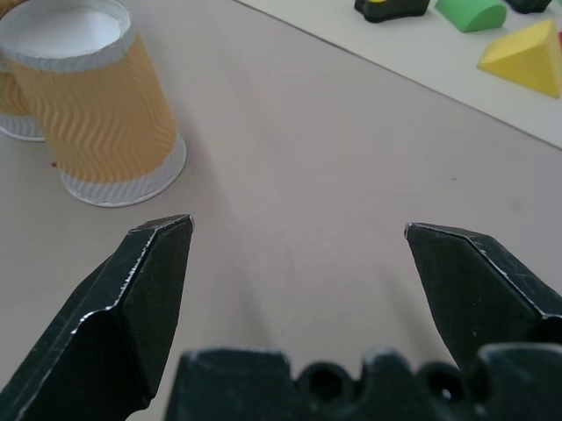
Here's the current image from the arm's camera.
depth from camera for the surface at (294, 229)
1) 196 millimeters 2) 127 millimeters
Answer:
1)
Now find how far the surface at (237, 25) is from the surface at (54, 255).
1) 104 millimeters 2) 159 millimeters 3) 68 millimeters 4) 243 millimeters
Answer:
4)
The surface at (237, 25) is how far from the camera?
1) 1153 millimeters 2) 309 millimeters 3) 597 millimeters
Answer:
2)
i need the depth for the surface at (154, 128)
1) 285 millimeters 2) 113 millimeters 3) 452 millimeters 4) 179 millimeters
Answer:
4)
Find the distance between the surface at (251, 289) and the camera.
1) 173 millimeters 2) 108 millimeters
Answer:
1)
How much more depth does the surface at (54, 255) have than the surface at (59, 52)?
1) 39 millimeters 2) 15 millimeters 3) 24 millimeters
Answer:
1)
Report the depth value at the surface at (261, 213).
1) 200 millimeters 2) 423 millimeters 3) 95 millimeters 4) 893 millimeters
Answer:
1)
